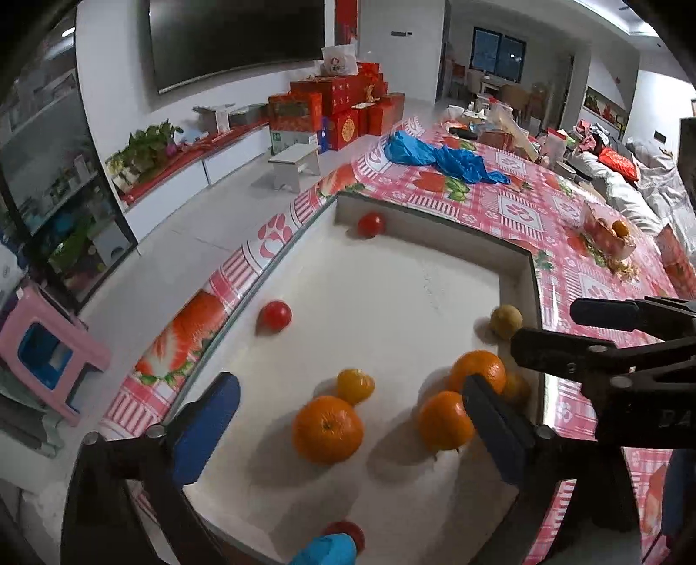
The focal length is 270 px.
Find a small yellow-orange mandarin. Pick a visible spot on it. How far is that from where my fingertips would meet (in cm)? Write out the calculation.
Where the fingertips would meet: pixel (350, 367), depth ≈ 13.1 cm
Small yellow-orange mandarin: pixel (356, 385), depth ≈ 15.6 cm
Forward = object depth - fingertip depth = 15.6 - 13.1 = 2.5 cm
Right of the fingertips ≈ 0.4 cm
Down from the fingertips ≈ 1.8 cm
Straight-line distance = sqrt(forward^2 + right^2 + down^2) = sqrt(2.5^2 + 0.4^2 + 1.8^2) = 3.1 cm
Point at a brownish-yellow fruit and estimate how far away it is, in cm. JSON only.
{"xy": [506, 320], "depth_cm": 18.9}
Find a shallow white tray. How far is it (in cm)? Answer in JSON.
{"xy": [392, 313], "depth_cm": 21.1}
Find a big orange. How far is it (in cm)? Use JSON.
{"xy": [327, 428], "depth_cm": 12.4}
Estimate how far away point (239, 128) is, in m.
1.375
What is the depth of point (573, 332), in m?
0.203
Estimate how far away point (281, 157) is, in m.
1.304
